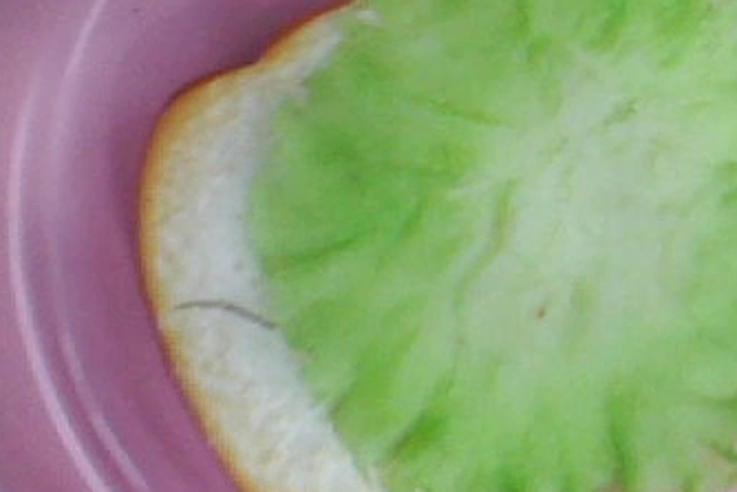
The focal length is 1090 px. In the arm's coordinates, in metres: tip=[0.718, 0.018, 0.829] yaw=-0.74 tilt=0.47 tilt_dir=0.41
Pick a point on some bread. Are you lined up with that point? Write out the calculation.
Bread: pixel (274, 440)
Going straight down, the gripper lands at: (315, 376)
Error right in the image ~ -0.006 m
Error up in the image ~ -0.011 m
Image right, in the arm's axes = (cos(yaw), sin(yaw)) = (cos(-0.74), sin(-0.74)) = (0.738, -0.674)
Image up, in the arm's axes = (-sin(yaw), cos(yaw)) = (0.674, 0.738)
Move = error right * image right + error up * image up = -0.006 * (0.738, -0.674) + (-0.011) * (0.674, 0.738) = (-0.012, -0.004) m
New position = tip + move = (0.718, 0.018) + (-0.012, -0.004) = (0.706, 0.014) m
Length of the move = sqrt((-0.012)**2 + (-0.004)**2) = 0.013 m
Lined up (within 0.02 m)? 0.013 < 0.02, so yes
